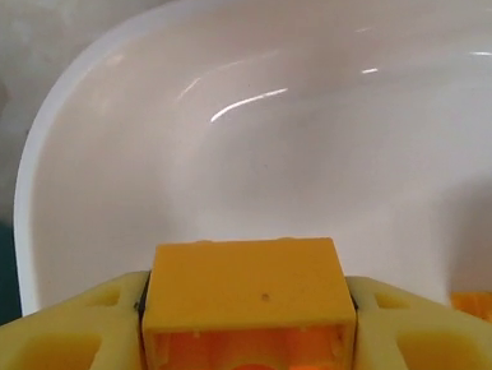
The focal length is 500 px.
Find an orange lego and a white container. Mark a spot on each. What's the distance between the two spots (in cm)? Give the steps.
Orange lego: at (249, 322), depth ≈ 7.2 cm
White container: at (430, 98), depth ≈ 15.0 cm
Difference in the image plane ≈ 6.4 cm
Depth difference = 15.0 - 7.2 = 7.8 cm
Total distance = sqrt(difference in the image plane^2 + depth difference^2) = sqrt(6.4^2 + 7.8^2) = 10.1 cm
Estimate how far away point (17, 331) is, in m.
0.070
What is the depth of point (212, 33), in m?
0.120
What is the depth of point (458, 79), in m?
0.146
